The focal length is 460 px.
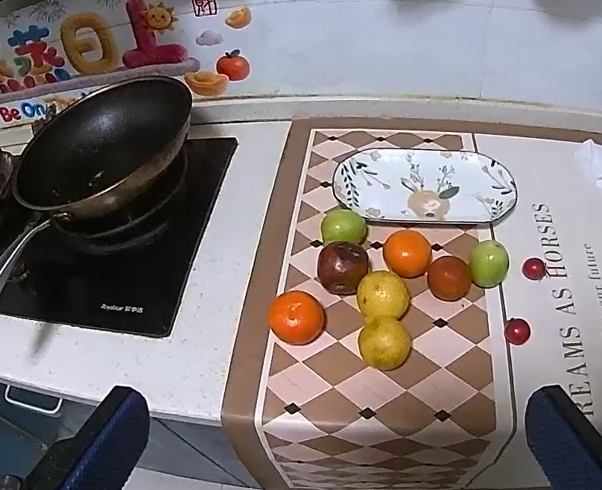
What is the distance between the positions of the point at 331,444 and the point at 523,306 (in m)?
0.293

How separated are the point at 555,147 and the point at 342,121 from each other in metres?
0.394

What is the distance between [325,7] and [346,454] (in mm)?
648

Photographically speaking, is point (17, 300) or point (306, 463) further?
point (17, 300)

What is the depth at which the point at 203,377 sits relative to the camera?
0.519 metres

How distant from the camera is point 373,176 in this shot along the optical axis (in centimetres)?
69.5

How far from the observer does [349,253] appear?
542 millimetres

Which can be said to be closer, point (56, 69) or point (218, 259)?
point (218, 259)

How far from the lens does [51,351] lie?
1.850 ft

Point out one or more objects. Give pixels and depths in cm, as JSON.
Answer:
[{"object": "oval floral plate", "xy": [490, 173], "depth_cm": 66.0}, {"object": "checkered mat", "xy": [386, 405], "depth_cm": 47.2}, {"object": "wok", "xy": [103, 147], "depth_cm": 72.6}, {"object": "fruits", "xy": [386, 281], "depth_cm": 50.8}]

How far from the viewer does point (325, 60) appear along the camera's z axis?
0.739m

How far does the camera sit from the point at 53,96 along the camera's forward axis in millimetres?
849

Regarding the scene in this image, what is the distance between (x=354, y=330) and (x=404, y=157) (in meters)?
0.312

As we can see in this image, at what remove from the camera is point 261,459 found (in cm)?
54.4

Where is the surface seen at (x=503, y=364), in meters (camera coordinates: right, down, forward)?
(0.234, 0.139, 0.481)

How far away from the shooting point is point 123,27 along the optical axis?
2.357 ft

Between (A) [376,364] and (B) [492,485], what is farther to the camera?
(B) [492,485]

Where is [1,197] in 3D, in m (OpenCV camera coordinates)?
(-0.585, -0.094, 0.749)
